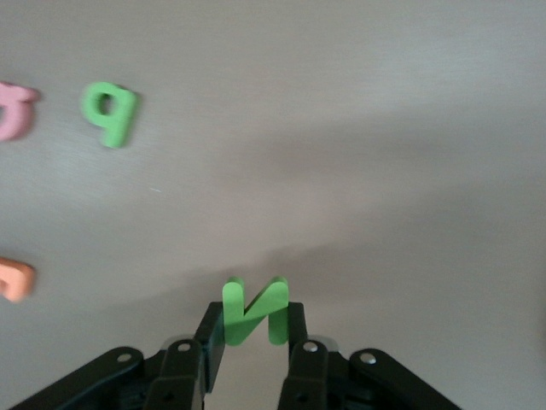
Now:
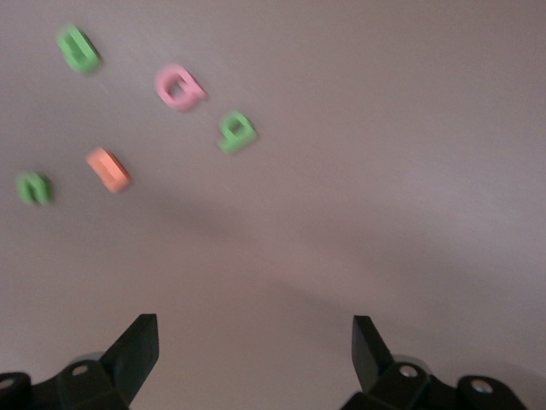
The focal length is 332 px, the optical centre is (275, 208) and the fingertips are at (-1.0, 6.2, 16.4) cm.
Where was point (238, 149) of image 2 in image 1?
[126, 130]
